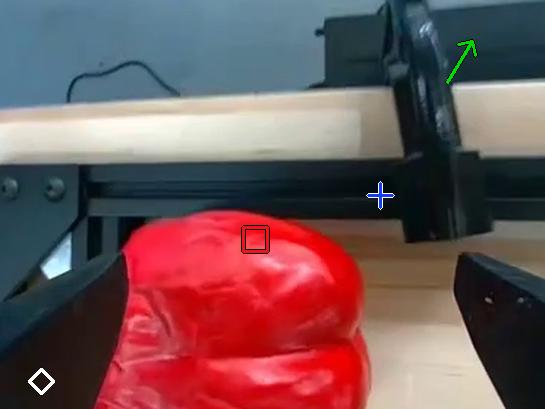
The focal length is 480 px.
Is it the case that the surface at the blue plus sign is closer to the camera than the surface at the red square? Nope
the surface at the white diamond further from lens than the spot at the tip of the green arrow Nope
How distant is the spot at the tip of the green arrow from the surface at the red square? 10.5 centimetres
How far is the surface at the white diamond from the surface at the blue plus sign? 10.6 centimetres
